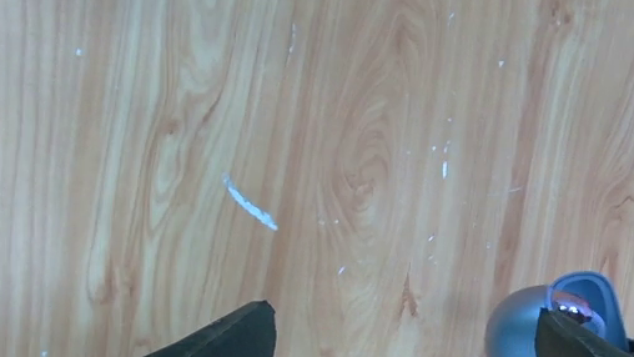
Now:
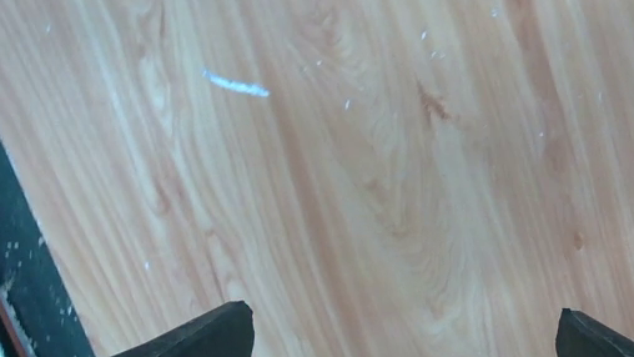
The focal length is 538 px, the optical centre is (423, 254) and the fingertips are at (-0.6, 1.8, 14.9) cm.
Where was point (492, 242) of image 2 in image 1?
out of view
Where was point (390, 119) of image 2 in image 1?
[370, 298]
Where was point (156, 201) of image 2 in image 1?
[99, 286]
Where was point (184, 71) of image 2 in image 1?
[205, 169]
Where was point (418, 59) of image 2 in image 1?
[417, 256]
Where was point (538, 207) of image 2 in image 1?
out of view
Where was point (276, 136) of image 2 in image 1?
[263, 271]
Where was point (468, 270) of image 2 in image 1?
out of view
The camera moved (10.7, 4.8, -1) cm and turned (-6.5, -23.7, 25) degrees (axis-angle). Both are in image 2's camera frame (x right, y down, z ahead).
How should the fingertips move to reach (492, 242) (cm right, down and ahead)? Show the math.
Same point in image 1: out of view, so can't triangulate
Depth by eye ≈ 29.6 cm
Right of the camera = (x - centre x) * depth / focal length = (492 - 423) * 29.6 / 538 = 3.8 cm
Down from the camera = (y - centre y) * depth / focal length = (242 - 254) * 29.6 / 538 = -0.7 cm
Offset = (right, down, depth) - fingertips = (3.8, -0.7, 29.6) - (-0.6, 1.8, 14.9) = (4.4, -2.5, 14.7) cm
Between the fingers? no
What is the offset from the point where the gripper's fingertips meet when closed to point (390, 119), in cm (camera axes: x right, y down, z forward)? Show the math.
Same point in image 1: (370, 298)
Lens distortion: small
With the camera's turn undone = (370, 298) rotated by (6.5, 23.7, -25) degrees = (603, 208)
Disparity in x = 603 - 390 = 213 px
Pixels from centre = 603 - 423 = 180 px
Depth = (focal length * move right - pixels from centre * move ahead) / disparity = (538 * 10.7 - 180 * (-1)) / 213 = (5756.6 - (-180)) / 213 = 5936.6 / 213 = 27.9 cm
Right of the camera = (x - centre x) * depth / focal length = (390 - 423) * 27.9 / 538 = -1.7 cm
Down from the camera = (y - centre y) * depth / focal length = (119 - 254) * 27.9 / 538 = -7.0 cm
Offset = (right, down, depth) - fingertips = (-1.7, -7.0, 27.9) - (-0.6, 1.8, 14.9) = (-1.1, -8.8, 13.0) cm
Between the fingers? no
